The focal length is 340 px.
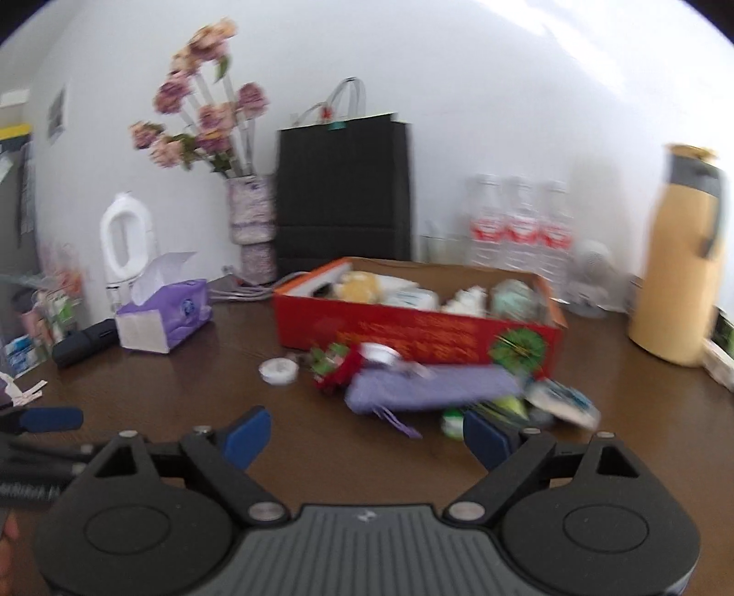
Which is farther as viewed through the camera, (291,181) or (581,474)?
(291,181)

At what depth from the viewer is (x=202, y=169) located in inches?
30.63

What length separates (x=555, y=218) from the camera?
506mm

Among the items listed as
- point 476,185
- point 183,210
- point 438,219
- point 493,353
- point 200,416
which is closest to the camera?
point 200,416

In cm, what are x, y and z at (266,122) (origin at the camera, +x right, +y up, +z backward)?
(-23.9, 48.3, -66.5)

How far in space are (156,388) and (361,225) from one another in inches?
16.24

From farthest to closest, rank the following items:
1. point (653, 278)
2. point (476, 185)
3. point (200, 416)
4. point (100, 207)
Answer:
point (100, 207) → point (476, 185) → point (653, 278) → point (200, 416)

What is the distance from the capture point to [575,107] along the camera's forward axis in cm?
43.8

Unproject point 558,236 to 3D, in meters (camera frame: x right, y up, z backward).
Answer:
(0.321, 0.159, -0.503)

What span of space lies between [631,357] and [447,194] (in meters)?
0.431

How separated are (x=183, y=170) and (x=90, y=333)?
2.019ft

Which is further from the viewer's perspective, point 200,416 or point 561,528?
point 200,416

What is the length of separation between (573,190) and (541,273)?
0.173 meters

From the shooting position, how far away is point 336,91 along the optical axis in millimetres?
555

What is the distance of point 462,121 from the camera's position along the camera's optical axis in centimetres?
53.3

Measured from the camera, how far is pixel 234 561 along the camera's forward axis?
4.1cm

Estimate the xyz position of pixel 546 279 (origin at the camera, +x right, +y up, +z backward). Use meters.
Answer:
(0.314, 0.089, -0.547)

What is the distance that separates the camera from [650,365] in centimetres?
34.5

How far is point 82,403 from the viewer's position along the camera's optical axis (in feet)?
0.955

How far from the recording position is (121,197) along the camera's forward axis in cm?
44.3

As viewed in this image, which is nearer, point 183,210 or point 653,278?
point 653,278

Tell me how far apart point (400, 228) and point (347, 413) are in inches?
14.49

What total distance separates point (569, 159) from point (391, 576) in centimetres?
66.6
